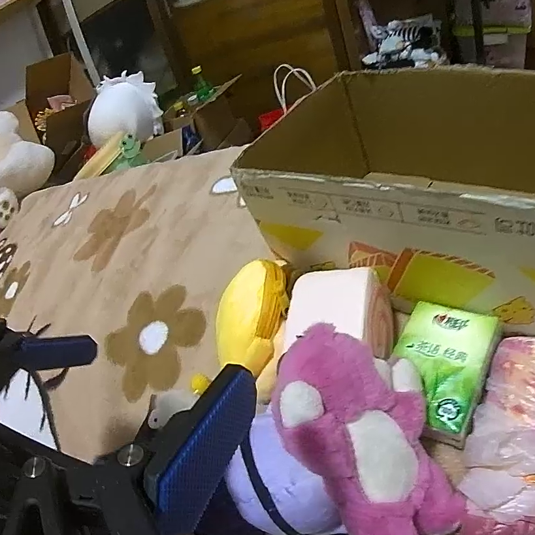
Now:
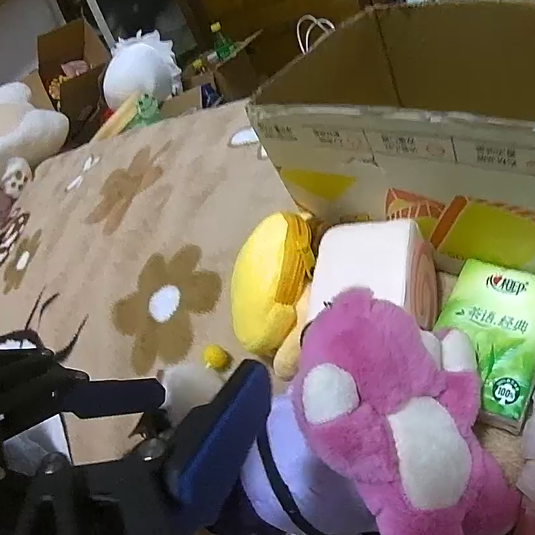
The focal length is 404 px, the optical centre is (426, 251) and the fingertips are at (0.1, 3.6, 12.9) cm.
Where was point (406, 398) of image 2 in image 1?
[362, 410]
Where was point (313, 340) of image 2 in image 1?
[287, 365]
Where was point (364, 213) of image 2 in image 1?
[330, 261]
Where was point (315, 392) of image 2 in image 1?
[290, 402]
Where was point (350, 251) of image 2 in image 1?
[318, 293]
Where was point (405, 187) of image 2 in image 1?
[364, 241]
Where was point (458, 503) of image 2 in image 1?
[407, 499]
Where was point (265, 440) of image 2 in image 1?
[248, 449]
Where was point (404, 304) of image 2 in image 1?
[363, 337]
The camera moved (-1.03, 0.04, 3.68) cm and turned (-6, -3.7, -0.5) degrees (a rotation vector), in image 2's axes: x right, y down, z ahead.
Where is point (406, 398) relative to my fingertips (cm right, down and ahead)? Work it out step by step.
Same point in image 1: (362, 410)
Lens distortion: too large to triangulate
Depth ≈ 12.6 cm
Right of the camera ≈ -0.6 cm
Down from the camera ≈ 4.8 cm
From the fingertips = (right, down, depth) - fingertips = (-0.6, 4.8, 12.6) - (0.1, 3.6, 12.9) = (-0.7, 1.2, -0.3) cm
Is that point where the fingertips would close? maybe
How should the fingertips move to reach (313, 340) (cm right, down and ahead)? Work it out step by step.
Same point in image 1: (287, 365)
Lens distortion: too large to triangulate
Depth ≈ 12.6 cm
Right of the camera ≈ -3.7 cm
Down from the camera ≈ 2.9 cm
From the fingertips = (right, down, depth) - fingertips = (-3.7, 2.9, 12.6) - (0.1, 3.6, 12.9) = (-3.8, -0.7, -0.3) cm
Is that point where the fingertips would close? maybe
